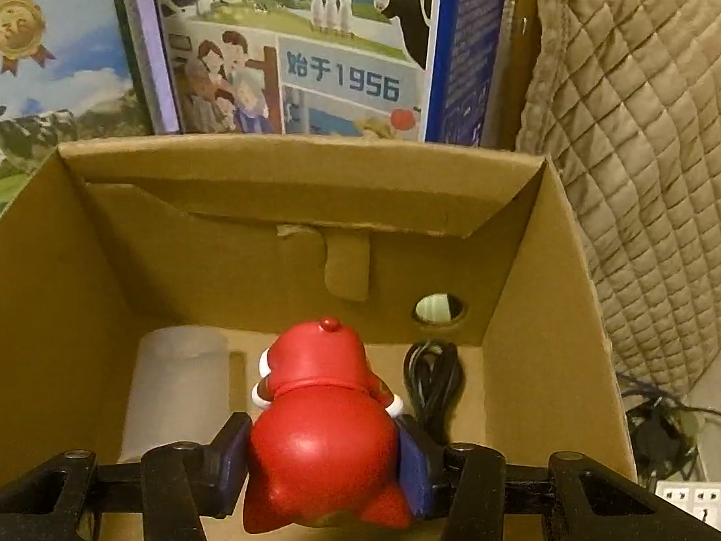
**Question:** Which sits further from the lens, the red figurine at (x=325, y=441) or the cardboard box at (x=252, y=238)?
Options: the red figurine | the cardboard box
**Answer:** the cardboard box

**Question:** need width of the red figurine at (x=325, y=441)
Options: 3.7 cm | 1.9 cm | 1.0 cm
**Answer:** 3.7 cm

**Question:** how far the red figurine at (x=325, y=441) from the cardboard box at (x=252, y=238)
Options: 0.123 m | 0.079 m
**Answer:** 0.123 m

